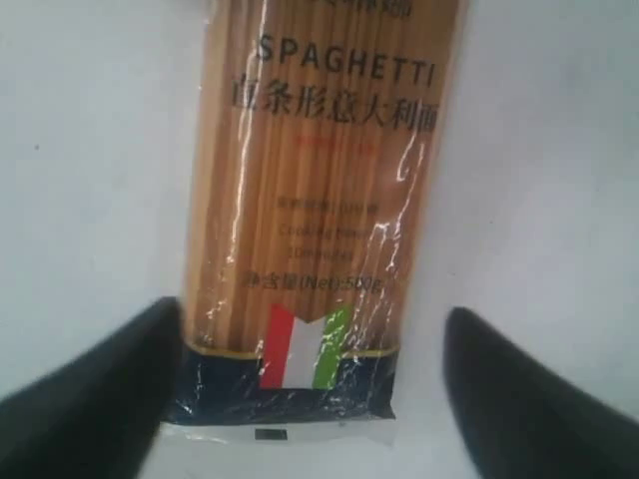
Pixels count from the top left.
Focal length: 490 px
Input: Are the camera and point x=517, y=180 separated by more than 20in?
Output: no
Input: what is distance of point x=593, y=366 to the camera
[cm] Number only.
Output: 25.0
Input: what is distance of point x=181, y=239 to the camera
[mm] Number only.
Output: 188
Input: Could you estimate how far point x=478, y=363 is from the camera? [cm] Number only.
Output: 10.3
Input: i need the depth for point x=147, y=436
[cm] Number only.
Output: 10.1
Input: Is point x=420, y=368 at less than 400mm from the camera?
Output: yes
